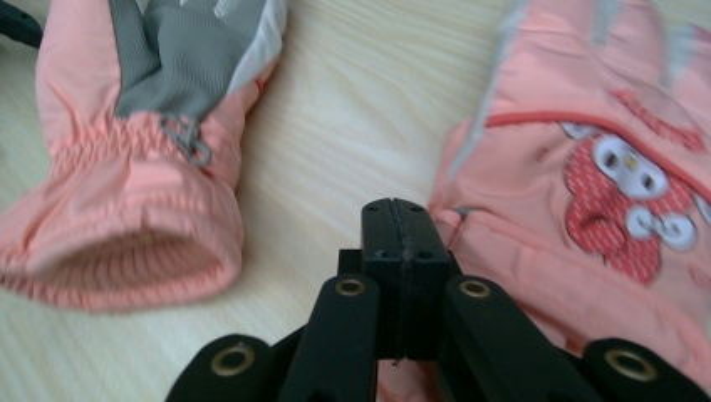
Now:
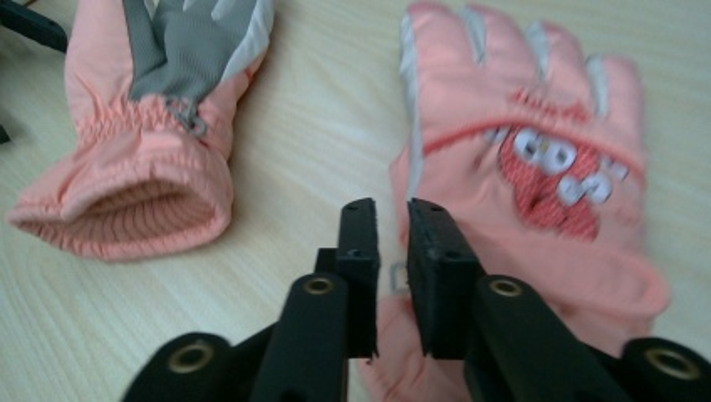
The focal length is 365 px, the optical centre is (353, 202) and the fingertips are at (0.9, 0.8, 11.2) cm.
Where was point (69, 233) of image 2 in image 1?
[41, 281]
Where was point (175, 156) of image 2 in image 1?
[173, 197]
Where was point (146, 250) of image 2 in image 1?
[137, 300]
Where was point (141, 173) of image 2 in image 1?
[130, 222]
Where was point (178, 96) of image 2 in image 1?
[176, 113]
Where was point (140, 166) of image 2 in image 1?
[128, 212]
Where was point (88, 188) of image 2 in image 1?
[61, 237]
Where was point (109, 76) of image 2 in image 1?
[91, 85]
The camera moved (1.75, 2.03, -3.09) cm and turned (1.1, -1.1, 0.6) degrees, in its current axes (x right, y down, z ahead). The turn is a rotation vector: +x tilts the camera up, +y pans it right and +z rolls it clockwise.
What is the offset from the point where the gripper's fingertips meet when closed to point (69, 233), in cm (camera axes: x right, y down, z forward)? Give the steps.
Same point in image 1: (41, 281)
Lens distortion: small
Without the rotation = (41, 281) rotated by (-1.1, 1.1, -0.6) degrees = (52, 290)
Shift in y = 290 − 233 = 57 px
Pixels from centre = 290 − 202 = 88 px
Depth = (focal length × move down − pixels from centre × move ahead) / shift = (365 × 2.03 − 88 × (-3.09)) / 57 = (740.95 − (-271.92)) / 57 = 1012.87 / 57 = 17.8 cm
Right of the camera ≈ -14.0 cm
Down from the camera ≈ 1.6 cm
Offset = (right, down, depth) − fingertips = (-14.0, 1.6, 17.8) − (0.9, 0.8, 11.2) = (-14.9, 0.8, 6.6) cm
Would the fingertips close on that exact spot? no
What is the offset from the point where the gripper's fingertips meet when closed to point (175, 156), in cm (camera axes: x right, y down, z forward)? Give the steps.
Same point in image 1: (173, 197)
Lens distortion: small
Without the rotation = (173, 197) rotated by (-1.1, 1.1, -0.6) degrees = (182, 206)
Shift in y = 206 − 156 = 50 px
Pixels from centre = 206 − 202 = 4 px
Depth = (focal length × move down − pixels from centre × move ahead) / shift = (365 × 2.03 − 4 × (-3.09)) / 50 = (740.95 − (-12.36)) / 50 = 753.31 / 50 = 15.1 cm
Right of the camera = (x − centre x) × depth / focal length = (175 − 353) × 15.1 / 365 = -7.4 cm
Down from the camera = (y − centre y) × depth / focal length = (156 − 202) × 15.1 / 365 = -1.9 cm
Offset = (right, down, depth) − fingertips = (-7.4, -1.9, 15.1) − (0.9, 0.8, 11.2) = (-8.3, -2.7, 3.9) cm
Would the fingertips close on that exact spot? no
